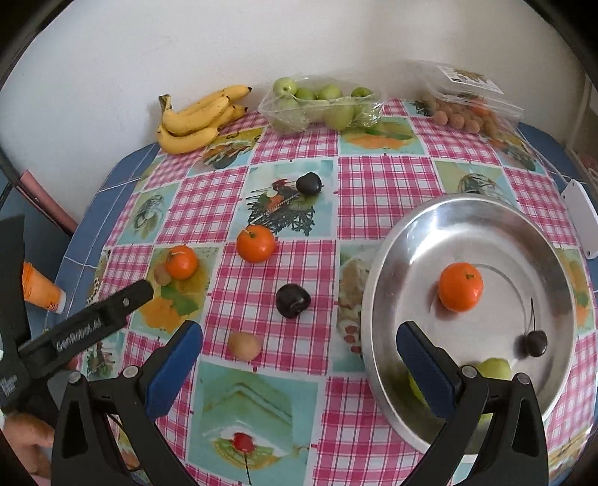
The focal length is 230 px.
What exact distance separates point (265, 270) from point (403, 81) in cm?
42.0

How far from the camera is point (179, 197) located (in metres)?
0.317

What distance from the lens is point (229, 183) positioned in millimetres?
299

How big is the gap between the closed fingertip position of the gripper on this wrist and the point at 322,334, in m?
0.064

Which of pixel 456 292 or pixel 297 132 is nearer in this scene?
pixel 456 292

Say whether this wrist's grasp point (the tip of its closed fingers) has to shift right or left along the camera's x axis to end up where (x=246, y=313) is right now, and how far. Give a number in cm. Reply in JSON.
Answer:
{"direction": "left", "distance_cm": 4.9}

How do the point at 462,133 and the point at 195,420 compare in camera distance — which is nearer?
the point at 195,420

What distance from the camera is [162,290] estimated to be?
0.243m

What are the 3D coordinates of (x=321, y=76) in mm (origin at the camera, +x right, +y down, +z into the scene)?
(43, -331, 323)

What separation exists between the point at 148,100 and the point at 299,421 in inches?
26.91

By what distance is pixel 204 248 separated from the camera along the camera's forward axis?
256mm

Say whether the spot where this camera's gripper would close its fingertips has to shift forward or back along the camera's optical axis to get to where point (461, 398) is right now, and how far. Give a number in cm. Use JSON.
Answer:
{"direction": "back", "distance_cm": 8.0}

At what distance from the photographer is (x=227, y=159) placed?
329 mm

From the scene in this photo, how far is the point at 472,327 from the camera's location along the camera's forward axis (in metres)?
0.150

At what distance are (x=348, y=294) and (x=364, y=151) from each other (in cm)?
19.1

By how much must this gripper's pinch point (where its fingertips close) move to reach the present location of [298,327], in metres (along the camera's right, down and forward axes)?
(0.000, 0.024, 0.061)

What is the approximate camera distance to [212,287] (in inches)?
9.01

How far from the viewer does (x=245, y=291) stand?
8.57 inches

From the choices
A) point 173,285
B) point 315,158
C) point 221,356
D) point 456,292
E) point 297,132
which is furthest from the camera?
point 297,132

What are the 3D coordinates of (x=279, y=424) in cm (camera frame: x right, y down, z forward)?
(-1.6, 13.8, 15.1)

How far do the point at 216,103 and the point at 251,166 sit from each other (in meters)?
0.171

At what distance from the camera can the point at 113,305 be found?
98 millimetres

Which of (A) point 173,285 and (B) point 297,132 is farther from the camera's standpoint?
(B) point 297,132

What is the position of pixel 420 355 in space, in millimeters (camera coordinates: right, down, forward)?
(51, 41, 79)

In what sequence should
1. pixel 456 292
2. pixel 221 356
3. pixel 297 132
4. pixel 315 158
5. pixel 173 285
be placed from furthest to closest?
1. pixel 297 132
2. pixel 315 158
3. pixel 173 285
4. pixel 221 356
5. pixel 456 292

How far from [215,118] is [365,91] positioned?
269 millimetres

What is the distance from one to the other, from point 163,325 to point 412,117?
0.471m
